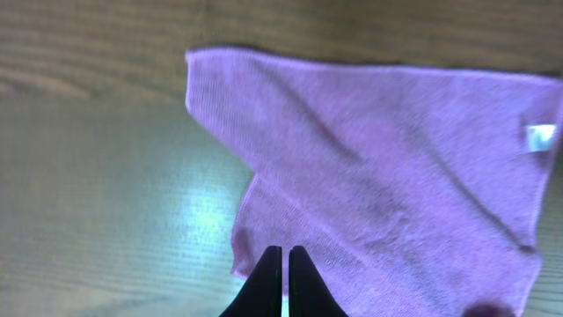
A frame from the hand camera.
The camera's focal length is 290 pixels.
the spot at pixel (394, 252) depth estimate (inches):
10.0
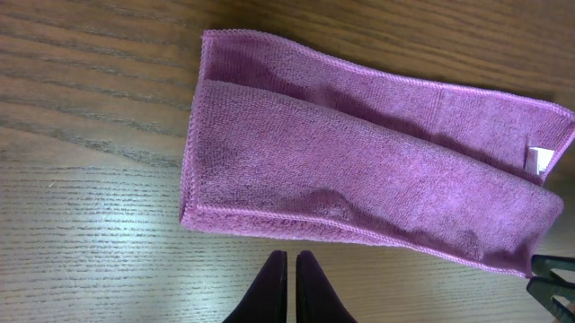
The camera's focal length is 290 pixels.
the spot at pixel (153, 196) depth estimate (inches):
7.0
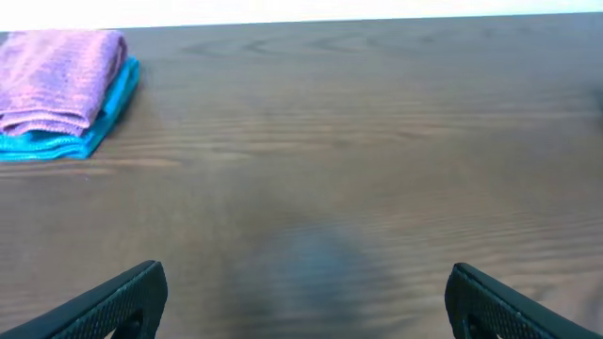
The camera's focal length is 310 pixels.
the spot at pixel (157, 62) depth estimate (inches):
17.4
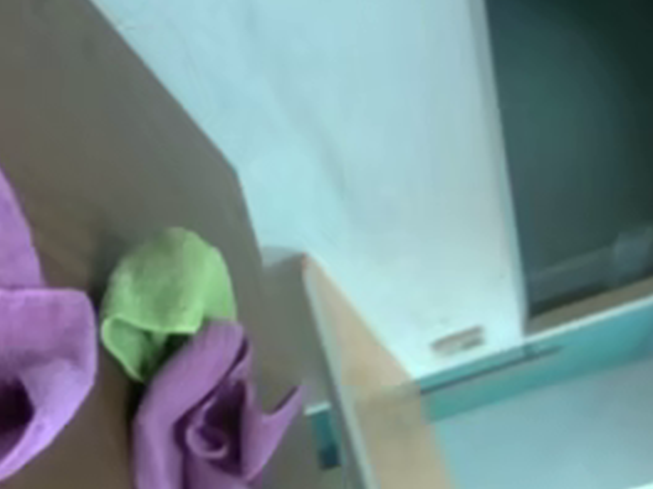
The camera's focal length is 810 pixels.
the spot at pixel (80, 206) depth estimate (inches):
21.9
